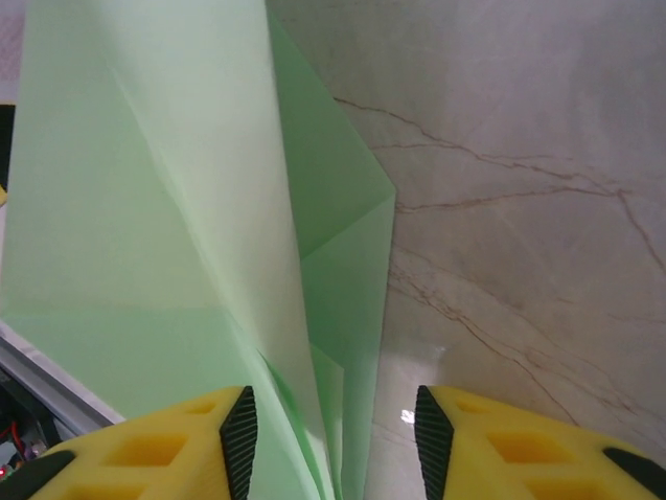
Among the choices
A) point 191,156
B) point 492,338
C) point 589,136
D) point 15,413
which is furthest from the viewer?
point 15,413

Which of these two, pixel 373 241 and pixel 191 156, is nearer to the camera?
pixel 373 241

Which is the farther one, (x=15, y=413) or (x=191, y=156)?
(x=15, y=413)

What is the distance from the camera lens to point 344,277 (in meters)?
0.100

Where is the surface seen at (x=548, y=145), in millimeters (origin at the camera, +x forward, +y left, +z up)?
(67, -35, 17)

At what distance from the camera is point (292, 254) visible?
0.106m

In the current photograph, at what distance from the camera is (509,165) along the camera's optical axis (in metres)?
0.072

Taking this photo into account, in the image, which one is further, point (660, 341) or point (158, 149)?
point (158, 149)

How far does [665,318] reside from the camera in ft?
0.215

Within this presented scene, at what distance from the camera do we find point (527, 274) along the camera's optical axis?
76 millimetres

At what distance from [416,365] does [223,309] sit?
70mm

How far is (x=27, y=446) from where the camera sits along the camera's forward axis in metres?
0.390

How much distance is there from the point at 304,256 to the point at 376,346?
2.9 centimetres

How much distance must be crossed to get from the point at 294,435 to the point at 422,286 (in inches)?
2.66

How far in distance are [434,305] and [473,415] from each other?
0.024m

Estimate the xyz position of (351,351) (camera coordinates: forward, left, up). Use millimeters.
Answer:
(106, -5, -26)

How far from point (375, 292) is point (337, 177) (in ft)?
0.092

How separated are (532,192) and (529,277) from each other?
0.016 metres

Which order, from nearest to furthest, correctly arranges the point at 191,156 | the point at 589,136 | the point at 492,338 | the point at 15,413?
the point at 589,136 → the point at 492,338 → the point at 191,156 → the point at 15,413

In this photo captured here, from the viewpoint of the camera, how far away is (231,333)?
0.454 feet

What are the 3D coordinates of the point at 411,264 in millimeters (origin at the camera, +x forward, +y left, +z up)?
(89, -17, -3)

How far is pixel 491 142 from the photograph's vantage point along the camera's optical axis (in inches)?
2.83

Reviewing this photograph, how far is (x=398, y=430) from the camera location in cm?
10.8
